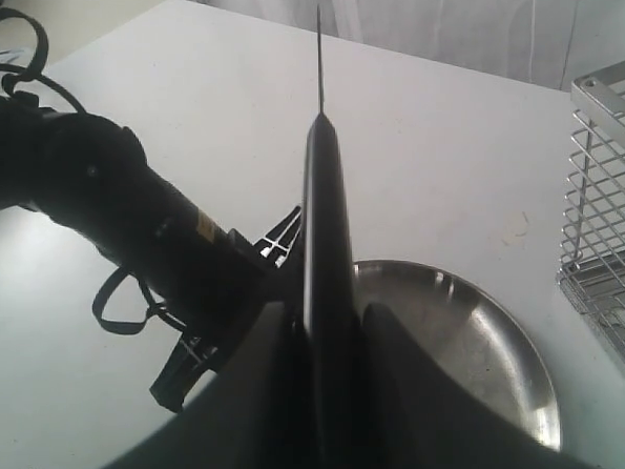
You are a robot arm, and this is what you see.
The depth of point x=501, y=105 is 663 millimetres.
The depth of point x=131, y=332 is 513 millimetres.
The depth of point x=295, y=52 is 856 millimetres.
